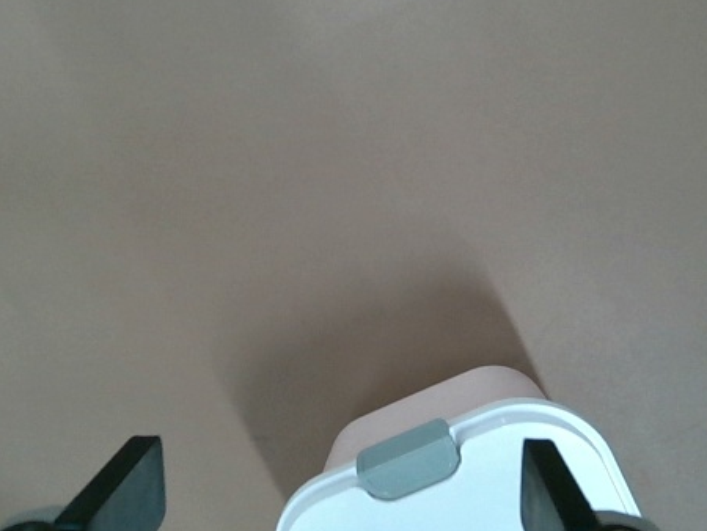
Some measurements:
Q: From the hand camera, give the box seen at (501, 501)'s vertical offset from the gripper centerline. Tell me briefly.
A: Looks like 0.125 m down.
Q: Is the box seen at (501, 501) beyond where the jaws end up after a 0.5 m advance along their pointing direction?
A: No.
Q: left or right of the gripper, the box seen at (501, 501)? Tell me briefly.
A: The box seen at (501, 501)? right.
